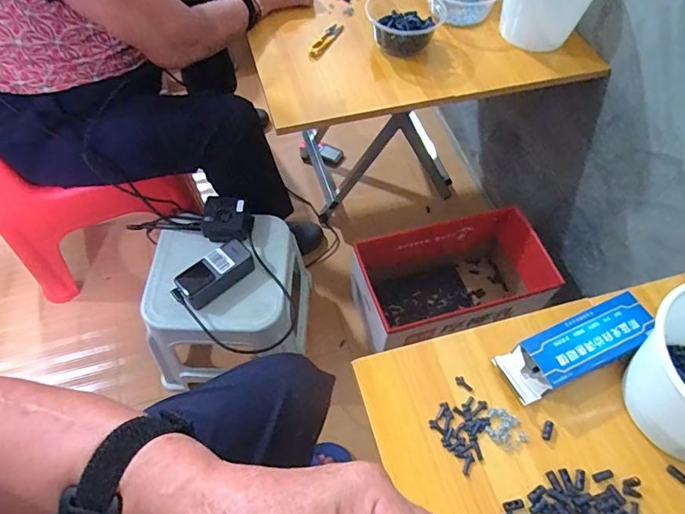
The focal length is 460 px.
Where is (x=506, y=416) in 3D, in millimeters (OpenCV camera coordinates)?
(170, 165, 470)

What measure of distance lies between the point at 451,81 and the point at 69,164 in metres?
0.708

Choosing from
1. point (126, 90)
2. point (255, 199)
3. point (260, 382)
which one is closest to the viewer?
point (260, 382)

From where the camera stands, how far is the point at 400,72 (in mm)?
782

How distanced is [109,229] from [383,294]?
740mm

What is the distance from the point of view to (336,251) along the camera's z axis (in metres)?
1.192

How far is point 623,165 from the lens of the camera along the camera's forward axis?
821mm

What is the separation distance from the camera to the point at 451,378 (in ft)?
1.616

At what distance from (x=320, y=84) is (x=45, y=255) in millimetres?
756

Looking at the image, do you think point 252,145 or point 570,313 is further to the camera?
point 252,145

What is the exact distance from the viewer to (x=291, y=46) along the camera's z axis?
854 millimetres

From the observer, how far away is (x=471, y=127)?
1.322m

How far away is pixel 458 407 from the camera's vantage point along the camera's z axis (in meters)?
0.475

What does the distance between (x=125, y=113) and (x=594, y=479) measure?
34.47 inches

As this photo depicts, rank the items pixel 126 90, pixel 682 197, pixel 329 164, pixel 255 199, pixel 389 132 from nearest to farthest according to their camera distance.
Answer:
pixel 682 197 → pixel 126 90 → pixel 255 199 → pixel 389 132 → pixel 329 164

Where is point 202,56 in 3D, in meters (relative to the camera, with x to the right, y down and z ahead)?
(-0.250, -0.358, 0.814)

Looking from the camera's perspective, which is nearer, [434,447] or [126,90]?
[434,447]

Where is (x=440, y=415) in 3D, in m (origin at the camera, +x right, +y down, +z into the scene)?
(0.101, 0.164, 0.472)

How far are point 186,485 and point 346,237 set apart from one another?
40.78 inches

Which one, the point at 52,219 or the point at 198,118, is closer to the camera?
the point at 198,118

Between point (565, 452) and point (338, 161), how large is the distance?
1.067m

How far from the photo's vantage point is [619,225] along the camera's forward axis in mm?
855

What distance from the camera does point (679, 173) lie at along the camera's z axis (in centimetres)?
72.3
